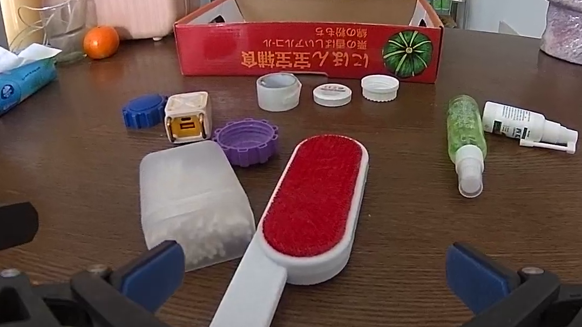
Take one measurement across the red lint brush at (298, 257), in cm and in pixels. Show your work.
Real size: about 5.0 cm
Opposite edges: (254, 236), (335, 275)
Size in pixels = sqrt((335 - 254)^2 + (275 - 236)^2) = 90 px
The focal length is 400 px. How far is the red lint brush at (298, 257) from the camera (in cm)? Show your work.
Depth = focal length * real size / size in pixels = 400 * 5.0 / 90 = 22.2 cm
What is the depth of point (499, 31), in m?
1.520
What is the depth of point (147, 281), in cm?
10.2
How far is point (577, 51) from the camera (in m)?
0.557
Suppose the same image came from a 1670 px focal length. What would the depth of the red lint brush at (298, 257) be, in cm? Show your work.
Depth = focal length * real size / size in pixels = 1670 * 5.0 / 90 = 92.8 cm
